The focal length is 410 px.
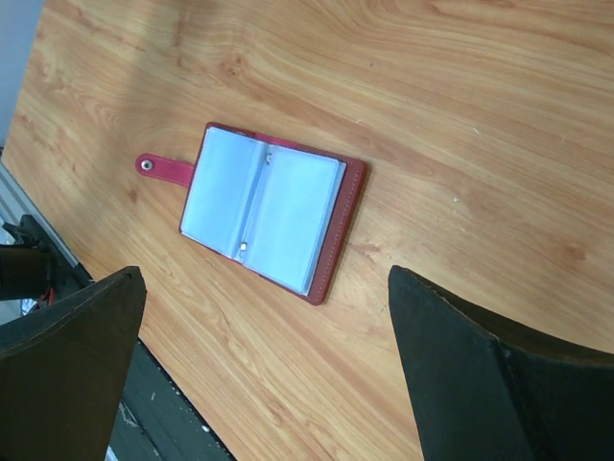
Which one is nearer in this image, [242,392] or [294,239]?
[294,239]

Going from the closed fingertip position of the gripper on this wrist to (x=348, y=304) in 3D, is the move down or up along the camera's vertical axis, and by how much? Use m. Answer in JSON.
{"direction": "down", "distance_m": 0.033}

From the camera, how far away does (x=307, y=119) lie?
0.30 metres

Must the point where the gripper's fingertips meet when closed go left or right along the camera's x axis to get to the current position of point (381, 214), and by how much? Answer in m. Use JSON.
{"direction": "right", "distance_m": 0.068}

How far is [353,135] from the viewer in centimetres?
28.5

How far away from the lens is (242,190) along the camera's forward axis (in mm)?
323

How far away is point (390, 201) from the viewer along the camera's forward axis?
27.0 centimetres

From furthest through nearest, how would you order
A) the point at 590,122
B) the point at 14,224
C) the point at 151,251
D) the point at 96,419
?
the point at 14,224
the point at 151,251
the point at 590,122
the point at 96,419

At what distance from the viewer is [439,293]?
11.4 cm

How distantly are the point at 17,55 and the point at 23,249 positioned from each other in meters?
0.34

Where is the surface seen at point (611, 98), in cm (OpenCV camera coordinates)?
(14.7, -6.4, 21.4)

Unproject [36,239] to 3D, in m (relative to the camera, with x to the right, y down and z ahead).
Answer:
(-0.352, 0.012, 0.501)

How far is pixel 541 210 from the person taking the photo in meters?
0.23

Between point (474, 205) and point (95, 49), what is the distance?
45.8 cm

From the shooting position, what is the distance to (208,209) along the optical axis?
1.123ft

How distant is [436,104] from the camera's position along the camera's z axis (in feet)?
0.84

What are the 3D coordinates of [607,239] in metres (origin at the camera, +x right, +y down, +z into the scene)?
(0.144, 0.004, 0.212)

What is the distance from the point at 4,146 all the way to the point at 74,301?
2.161ft

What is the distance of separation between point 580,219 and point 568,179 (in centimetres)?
2.1

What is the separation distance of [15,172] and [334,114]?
52.8 centimetres

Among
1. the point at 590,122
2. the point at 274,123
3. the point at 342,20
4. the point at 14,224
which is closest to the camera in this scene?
the point at 590,122

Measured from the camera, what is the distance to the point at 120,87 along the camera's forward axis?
17.09 inches

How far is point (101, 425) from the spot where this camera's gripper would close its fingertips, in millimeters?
65

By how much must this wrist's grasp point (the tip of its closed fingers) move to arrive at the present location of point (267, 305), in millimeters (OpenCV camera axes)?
(-10, 41, 169)

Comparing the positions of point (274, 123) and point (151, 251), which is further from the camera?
point (151, 251)

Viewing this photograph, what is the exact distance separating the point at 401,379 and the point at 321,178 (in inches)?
5.48

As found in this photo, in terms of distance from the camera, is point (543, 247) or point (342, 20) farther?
point (342, 20)
